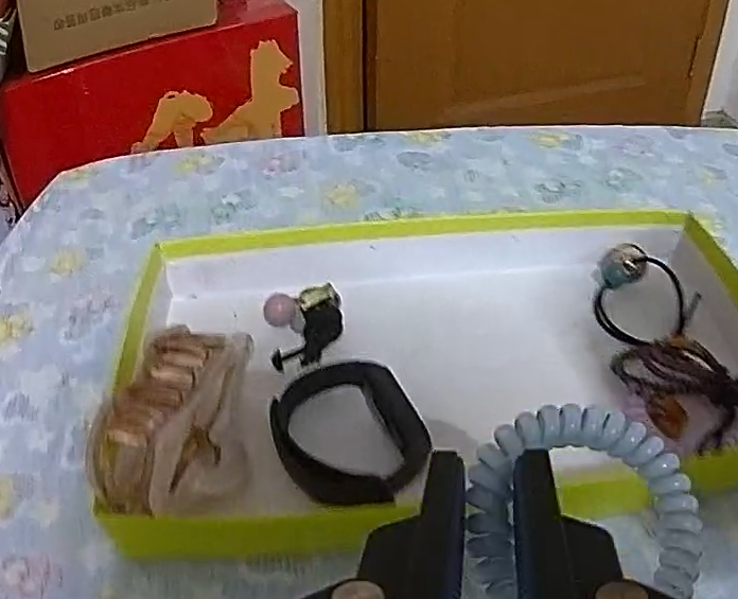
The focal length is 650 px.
### What's the distance to the surface at (555, 40) from the camera position?
1.095 meters

### How far does the camera sit from the surface at (544, 197)?
0.387 meters

### Along the viewing direction, how far away is the surface at (70, 217)?
0.390 meters

### For the log: distance between the surface at (70, 217) and the surface at (555, 40)?
0.976 meters

### At what distance from the camera does the surface at (116, 434) appear?
0.197 meters

### Estimate depth: the surface at (458, 354).
0.288 meters

### is the surface at (469, 25) nearer to camera compared to the surface at (248, 535)
Answer yes or no.
No

